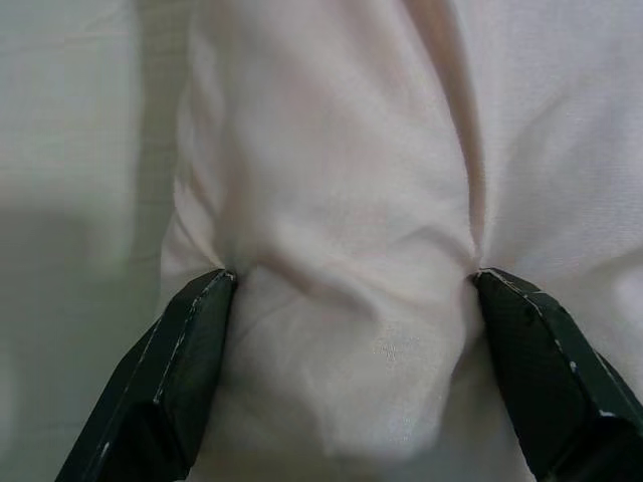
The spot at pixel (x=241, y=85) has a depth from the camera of 4in.
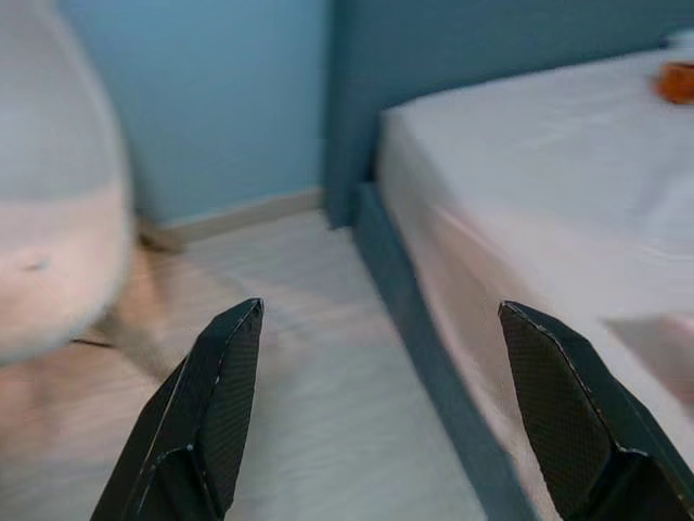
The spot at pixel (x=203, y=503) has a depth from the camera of 3in.
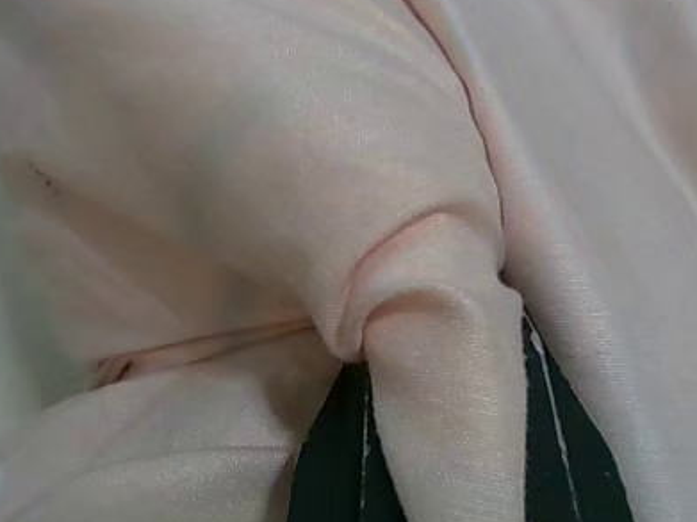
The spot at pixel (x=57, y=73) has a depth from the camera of 5in.
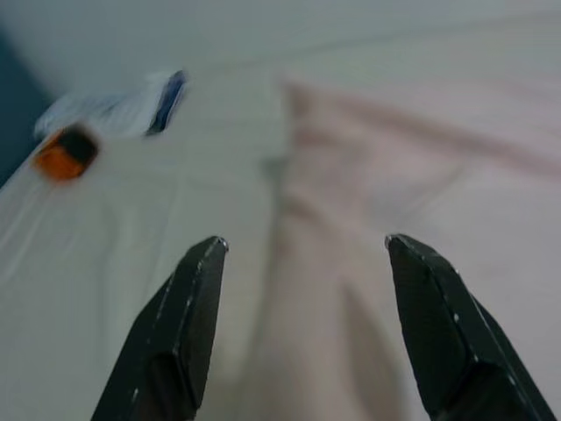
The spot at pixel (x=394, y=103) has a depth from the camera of 9in.
